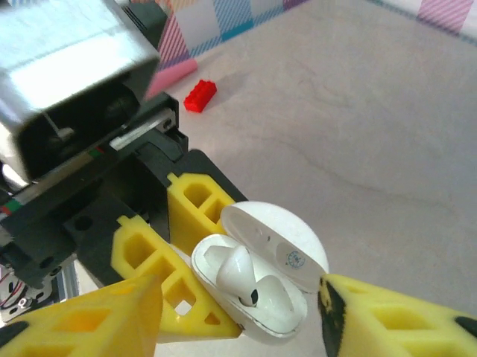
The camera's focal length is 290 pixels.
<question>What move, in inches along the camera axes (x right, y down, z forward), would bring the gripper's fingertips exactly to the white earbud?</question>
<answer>0.0, -0.1, 0.2</answer>
